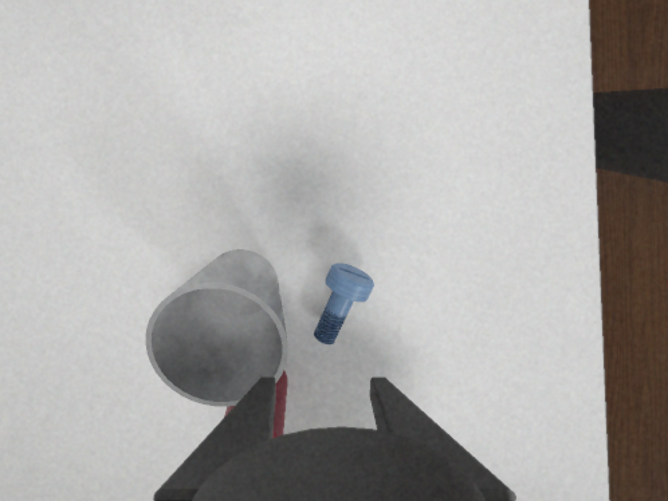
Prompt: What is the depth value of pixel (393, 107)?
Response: 24.2 centimeters.

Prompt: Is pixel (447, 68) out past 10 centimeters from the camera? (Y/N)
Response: Y.

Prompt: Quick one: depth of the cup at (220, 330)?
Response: 25.9 centimeters.

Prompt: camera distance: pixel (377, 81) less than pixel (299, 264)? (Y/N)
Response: Y.

